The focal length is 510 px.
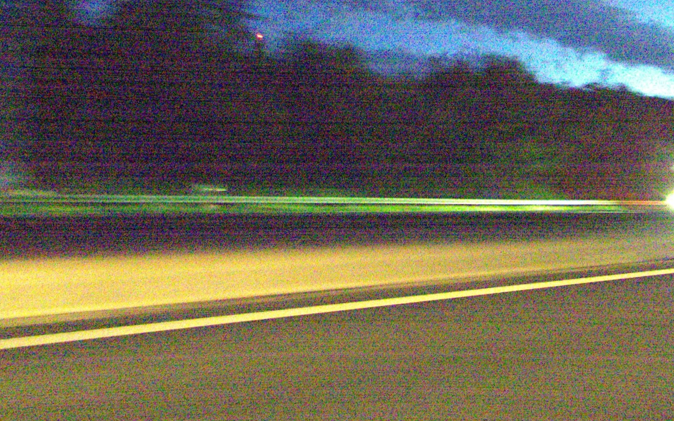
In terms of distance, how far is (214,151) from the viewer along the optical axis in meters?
28.9

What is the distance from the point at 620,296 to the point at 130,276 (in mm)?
6654

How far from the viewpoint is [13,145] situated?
2376 cm

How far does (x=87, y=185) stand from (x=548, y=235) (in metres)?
24.0

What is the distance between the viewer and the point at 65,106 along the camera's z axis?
26.7 metres

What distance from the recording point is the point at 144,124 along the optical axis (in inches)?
1132

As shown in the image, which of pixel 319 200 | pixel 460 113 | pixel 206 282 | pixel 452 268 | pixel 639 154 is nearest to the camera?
pixel 206 282

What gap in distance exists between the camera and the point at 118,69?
2803 cm

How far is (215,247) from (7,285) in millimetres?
2247

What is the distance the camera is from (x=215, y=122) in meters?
29.3

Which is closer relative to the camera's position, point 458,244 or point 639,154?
point 458,244

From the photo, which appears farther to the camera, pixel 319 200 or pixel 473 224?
pixel 319 200

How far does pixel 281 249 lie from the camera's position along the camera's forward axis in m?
7.30

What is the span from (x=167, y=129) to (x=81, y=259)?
77.8 feet

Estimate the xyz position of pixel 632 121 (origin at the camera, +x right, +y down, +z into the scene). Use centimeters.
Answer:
(2745, -795, 4455)

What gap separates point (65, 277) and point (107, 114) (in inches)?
935

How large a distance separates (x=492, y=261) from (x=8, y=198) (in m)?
20.4

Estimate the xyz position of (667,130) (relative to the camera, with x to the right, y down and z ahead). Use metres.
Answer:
(36.01, -8.38, 52.05)

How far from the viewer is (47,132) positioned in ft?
87.5

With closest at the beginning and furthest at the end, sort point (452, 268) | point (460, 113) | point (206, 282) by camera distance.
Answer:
point (206, 282) → point (452, 268) → point (460, 113)

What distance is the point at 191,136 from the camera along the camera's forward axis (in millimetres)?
29937

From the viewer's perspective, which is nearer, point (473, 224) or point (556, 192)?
point (473, 224)

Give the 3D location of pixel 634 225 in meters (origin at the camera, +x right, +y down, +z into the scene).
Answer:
(6.67, 0.33, 10.85)
